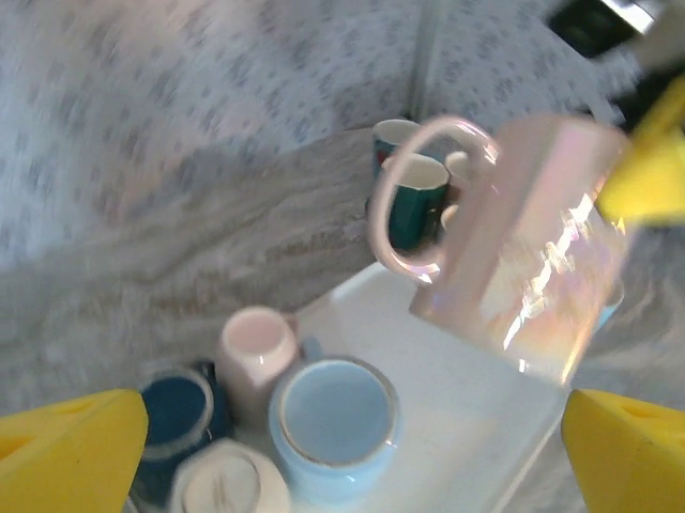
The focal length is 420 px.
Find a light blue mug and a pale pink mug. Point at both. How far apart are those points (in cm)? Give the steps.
Light blue mug: pixel (338, 422), depth ≈ 31.4 cm
Pale pink mug: pixel (255, 348), depth ≈ 33.4 cm
Offset across the image ≈ 8.4 cm
Depth offset = 33.4 − 31.4 = 2.0 cm
Total distance = √(offset across the image² + depth offset²) = √(8.4² + 2.0²) = 8.6 cm
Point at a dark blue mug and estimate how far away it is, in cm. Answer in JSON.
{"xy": [178, 406], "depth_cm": 31.3}
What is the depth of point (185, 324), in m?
0.47
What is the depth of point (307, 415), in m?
0.32
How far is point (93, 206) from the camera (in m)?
0.56
